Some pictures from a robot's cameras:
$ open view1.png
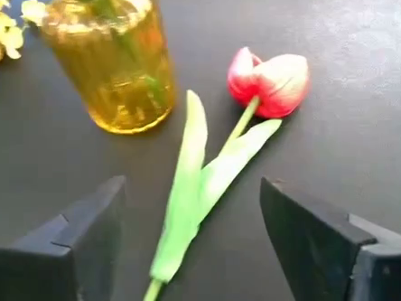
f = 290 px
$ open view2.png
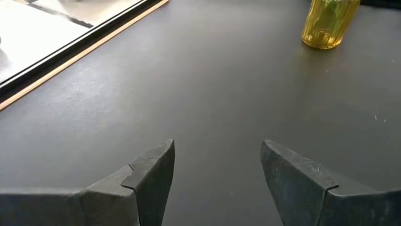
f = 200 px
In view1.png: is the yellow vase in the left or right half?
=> left
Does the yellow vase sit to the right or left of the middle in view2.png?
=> right
